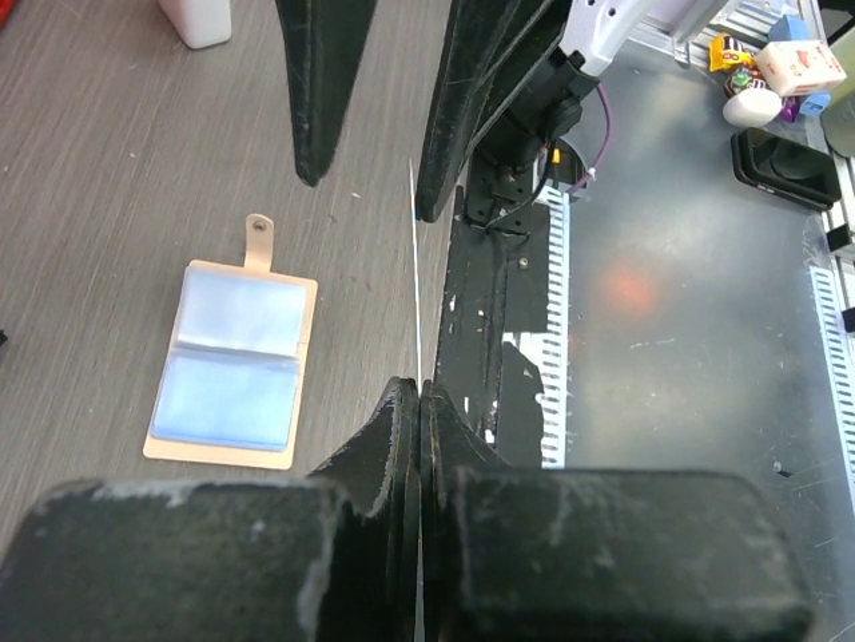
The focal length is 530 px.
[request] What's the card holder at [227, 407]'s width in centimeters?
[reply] 10.2 centimetres
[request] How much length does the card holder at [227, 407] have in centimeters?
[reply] 19.2 centimetres
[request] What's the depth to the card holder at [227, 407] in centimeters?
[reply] 39.3 centimetres
